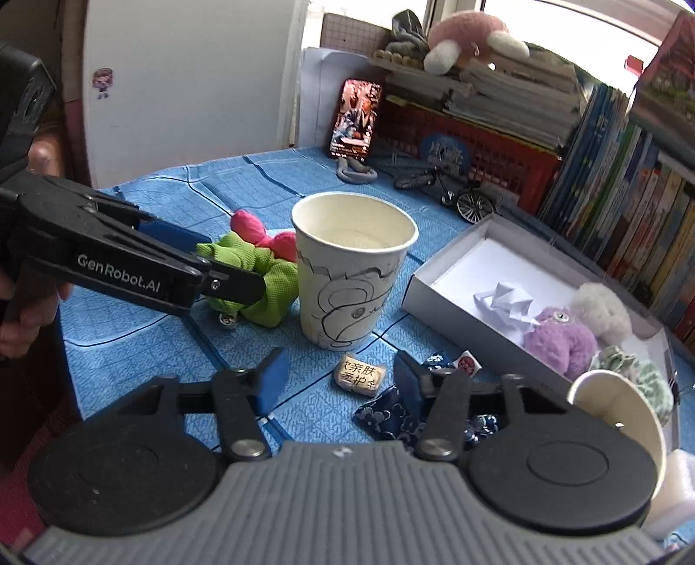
real distance the purple plush @ (560, 343) to the model bicycle @ (456, 191)	33 centimetres
which farther the white box @ (456, 270) or the cup @ (352, 278)	the white box
more distant of the model bicycle @ (456, 191) / the white plush @ (601, 308)	the model bicycle
